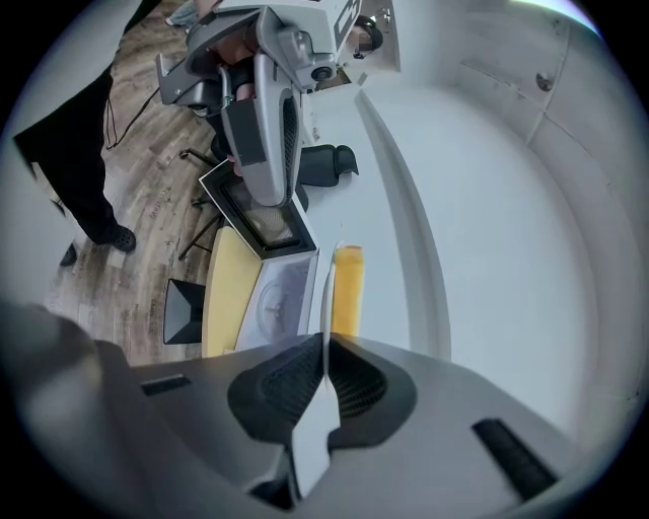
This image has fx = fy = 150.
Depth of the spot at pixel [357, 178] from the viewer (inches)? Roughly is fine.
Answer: 46in
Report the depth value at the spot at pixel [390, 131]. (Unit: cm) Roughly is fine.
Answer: 106cm
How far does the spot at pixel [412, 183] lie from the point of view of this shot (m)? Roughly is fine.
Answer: 0.88m
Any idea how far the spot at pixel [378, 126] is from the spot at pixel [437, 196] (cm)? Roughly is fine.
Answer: 124cm
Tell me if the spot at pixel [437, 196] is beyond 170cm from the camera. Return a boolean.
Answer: false
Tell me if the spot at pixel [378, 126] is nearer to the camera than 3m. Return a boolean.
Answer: true
